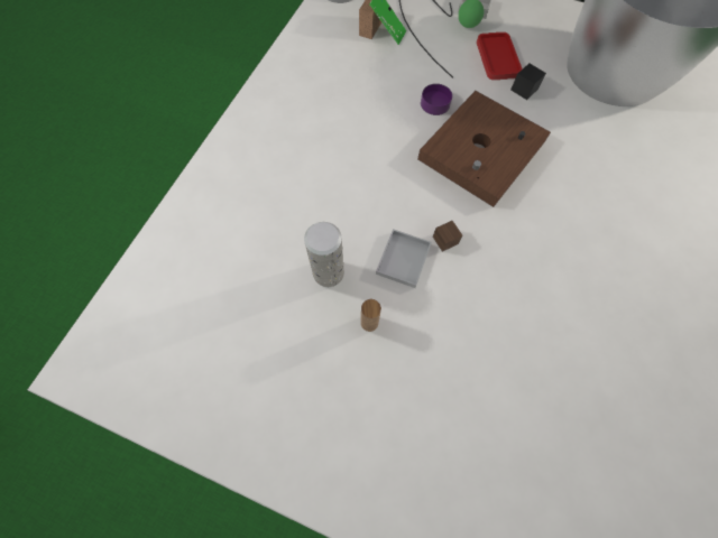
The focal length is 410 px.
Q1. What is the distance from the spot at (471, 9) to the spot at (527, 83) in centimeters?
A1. 22.3 cm

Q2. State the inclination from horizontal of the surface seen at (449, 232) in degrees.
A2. 0 deg

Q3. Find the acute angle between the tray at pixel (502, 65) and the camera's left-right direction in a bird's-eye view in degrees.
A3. 83 deg

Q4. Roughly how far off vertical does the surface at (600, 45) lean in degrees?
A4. 5 deg

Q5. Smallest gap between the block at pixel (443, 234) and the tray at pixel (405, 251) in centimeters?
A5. 1.2 cm

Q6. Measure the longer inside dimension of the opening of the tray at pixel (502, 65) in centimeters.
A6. 11.6 cm

